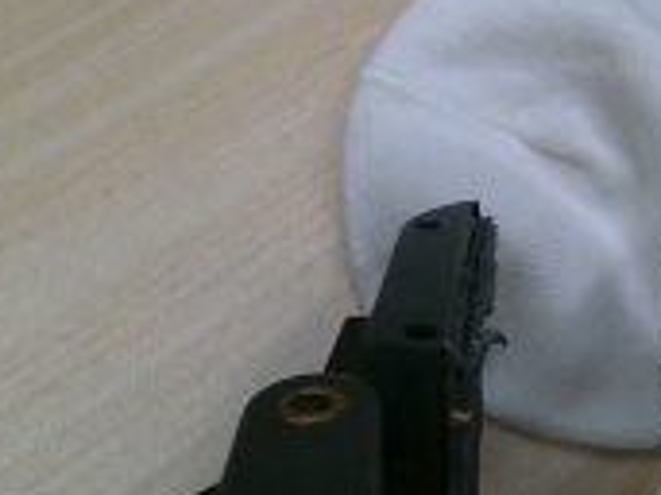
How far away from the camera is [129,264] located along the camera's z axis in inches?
4.65

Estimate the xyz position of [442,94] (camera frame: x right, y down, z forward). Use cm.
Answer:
(1.5, -2.1, 11.2)

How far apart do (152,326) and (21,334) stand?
0.62 inches

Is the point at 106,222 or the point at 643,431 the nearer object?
the point at 643,431

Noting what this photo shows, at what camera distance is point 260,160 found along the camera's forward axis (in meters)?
0.124

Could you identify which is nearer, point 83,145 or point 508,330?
point 508,330

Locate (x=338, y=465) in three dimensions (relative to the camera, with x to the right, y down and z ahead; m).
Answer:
(0.001, 0.016, 0.062)

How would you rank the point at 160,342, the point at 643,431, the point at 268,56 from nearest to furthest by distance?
the point at 643,431 < the point at 160,342 < the point at 268,56

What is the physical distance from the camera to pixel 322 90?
129 mm

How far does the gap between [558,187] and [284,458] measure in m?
0.053

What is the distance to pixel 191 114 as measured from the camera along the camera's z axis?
129mm

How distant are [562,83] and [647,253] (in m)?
0.028

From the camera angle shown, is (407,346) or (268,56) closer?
(407,346)

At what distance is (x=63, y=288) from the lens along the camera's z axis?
117 mm

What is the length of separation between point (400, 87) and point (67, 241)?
0.049 metres

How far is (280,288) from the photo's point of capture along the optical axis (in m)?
0.115

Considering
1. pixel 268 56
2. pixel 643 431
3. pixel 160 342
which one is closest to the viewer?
pixel 643 431

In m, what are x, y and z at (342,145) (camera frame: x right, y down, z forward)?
(0.002, -0.015, 0.124)

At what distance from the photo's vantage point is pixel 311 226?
11.9 cm

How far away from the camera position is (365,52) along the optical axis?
0.433 ft

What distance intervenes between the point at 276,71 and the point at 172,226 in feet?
0.096

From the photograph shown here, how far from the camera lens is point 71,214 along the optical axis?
12.2 cm
